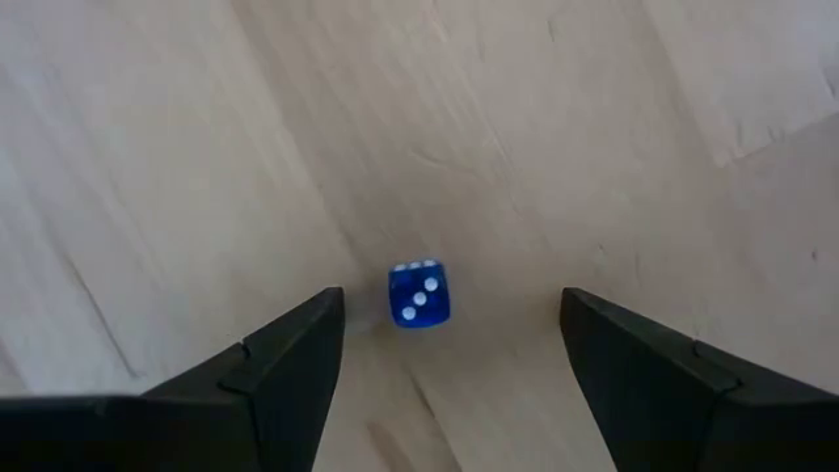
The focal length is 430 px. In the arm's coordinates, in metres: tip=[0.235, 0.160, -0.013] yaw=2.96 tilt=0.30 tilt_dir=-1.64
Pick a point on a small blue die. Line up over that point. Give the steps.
Small blue die: at (417, 286)
Where the gripper would land: (459, 306)
Gap right in the image ~ -0.010 m
Gap up in the image ~ 0.007 m
Image right, in the arm's axes = (cos(yaw), sin(yaw)) = (cos(2.96), sin(2.96)) = (-0.984, 0.181)
Image up, in the arm's axes = (-sin(yaw), cos(yaw)) = (-0.181, -0.984)
Move = gap right * image right + gap up * image up = -0.010 * (-0.984, 0.181) + 0.007 * (-0.181, -0.984) = (0.009, -0.009) m
Target = tip + move = (0.235, 0.160) + (0.009, -0.009) = (0.244, 0.151) m
Distance to move = sqrt(0.009**2 + (-0.009)**2) = 0.013 m
Lined up to begin with (within 0.02 m)? 0.013 < 0.02, so yes
